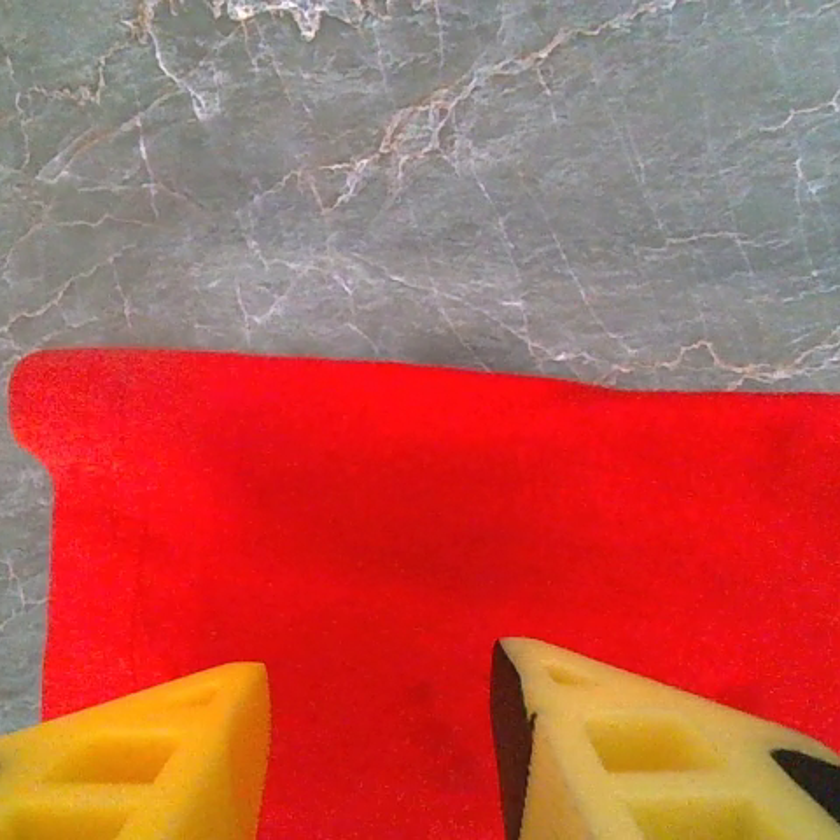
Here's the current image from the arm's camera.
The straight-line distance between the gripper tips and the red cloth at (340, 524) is 39 mm.
